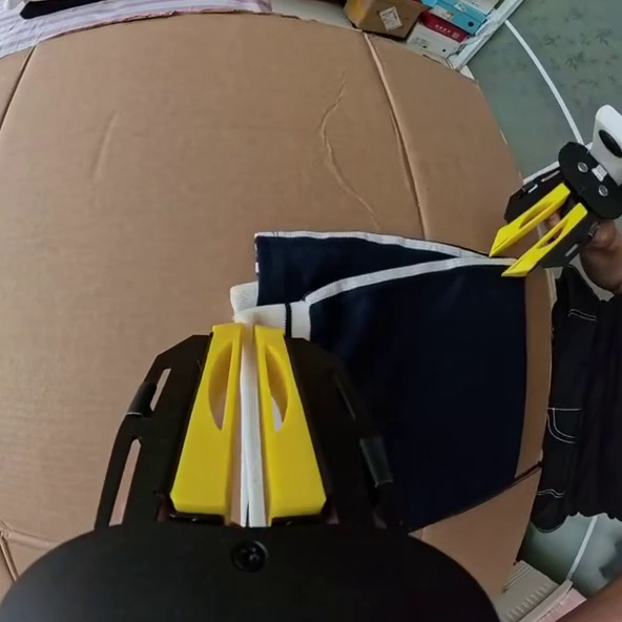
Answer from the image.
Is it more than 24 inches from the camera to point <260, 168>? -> no
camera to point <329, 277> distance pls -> around 11.2 inches
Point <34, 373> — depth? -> around 8.6 inches
